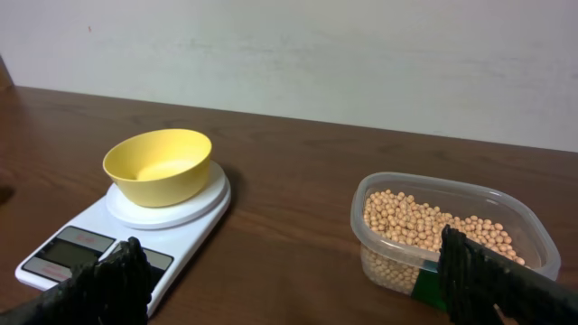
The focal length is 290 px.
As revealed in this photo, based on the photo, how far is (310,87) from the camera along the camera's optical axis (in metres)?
0.599

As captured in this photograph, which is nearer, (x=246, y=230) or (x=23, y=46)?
(x=246, y=230)

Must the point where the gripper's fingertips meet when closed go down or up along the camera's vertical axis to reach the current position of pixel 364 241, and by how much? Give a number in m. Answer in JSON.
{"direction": "down", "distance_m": 0.033}

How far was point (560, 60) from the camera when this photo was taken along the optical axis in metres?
0.460

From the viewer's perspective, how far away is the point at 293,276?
293mm

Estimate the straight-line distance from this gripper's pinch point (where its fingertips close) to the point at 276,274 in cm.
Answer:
21.6

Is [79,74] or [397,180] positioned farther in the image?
[79,74]

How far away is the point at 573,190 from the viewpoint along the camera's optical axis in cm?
41.7

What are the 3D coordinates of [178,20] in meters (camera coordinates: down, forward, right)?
(-0.296, 0.612, -0.227)

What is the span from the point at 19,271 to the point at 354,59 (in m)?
0.555

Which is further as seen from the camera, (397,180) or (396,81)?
(396,81)

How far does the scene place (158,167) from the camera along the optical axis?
1.243 ft

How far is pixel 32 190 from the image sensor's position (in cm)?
41.4

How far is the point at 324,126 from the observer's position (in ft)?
1.987

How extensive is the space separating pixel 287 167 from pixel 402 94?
0.270m

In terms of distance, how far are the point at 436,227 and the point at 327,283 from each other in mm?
119

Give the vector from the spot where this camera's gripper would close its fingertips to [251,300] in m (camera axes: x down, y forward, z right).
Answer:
(0.094, 0.176, -0.032)

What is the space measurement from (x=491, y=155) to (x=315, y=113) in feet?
1.084

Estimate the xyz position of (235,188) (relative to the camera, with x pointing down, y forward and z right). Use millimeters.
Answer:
(39, 422, -73)

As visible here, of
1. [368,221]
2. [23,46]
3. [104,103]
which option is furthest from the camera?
[23,46]

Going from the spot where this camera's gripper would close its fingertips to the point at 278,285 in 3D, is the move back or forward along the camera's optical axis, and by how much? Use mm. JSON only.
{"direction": "forward", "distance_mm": 189}

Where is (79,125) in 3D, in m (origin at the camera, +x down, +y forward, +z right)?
(-0.076, 0.612, -0.435)

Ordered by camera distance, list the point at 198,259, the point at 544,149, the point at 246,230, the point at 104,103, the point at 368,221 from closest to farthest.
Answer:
1. the point at 368,221
2. the point at 198,259
3. the point at 246,230
4. the point at 544,149
5. the point at 104,103

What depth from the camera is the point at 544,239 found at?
23.7 cm

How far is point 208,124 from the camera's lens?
0.618m

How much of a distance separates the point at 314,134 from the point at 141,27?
456 mm

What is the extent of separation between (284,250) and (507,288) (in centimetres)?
27.0
